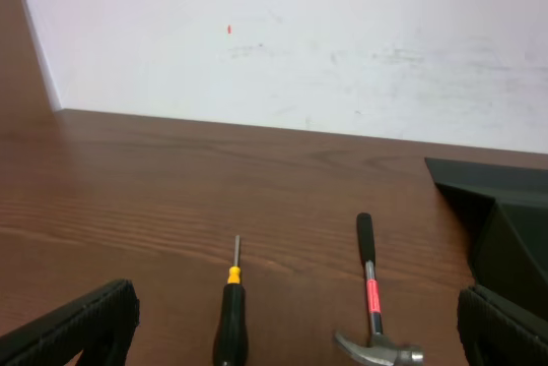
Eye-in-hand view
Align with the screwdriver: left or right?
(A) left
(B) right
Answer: A
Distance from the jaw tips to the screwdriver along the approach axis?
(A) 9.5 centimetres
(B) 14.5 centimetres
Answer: A
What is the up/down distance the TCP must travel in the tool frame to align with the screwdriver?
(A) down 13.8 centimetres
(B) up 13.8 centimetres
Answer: A
